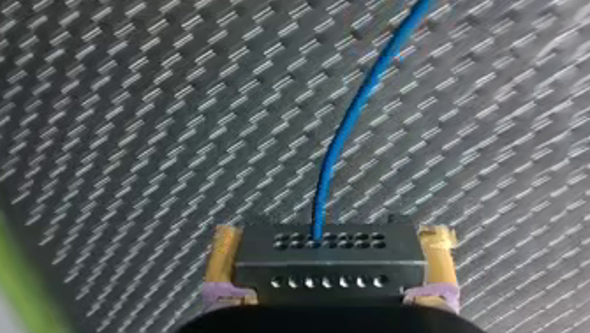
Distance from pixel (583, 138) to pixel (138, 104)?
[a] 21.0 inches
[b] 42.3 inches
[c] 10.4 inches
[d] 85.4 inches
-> [c] 10.4 inches
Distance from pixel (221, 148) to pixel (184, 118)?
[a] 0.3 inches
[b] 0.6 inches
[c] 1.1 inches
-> [c] 1.1 inches
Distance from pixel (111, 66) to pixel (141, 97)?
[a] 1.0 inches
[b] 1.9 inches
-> [a] 1.0 inches
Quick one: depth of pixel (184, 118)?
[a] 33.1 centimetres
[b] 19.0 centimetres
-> [a] 33.1 centimetres
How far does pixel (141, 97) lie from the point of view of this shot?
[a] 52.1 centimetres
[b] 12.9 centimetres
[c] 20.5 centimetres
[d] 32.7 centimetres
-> [d] 32.7 centimetres
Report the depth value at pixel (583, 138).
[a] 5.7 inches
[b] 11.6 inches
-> [b] 11.6 inches
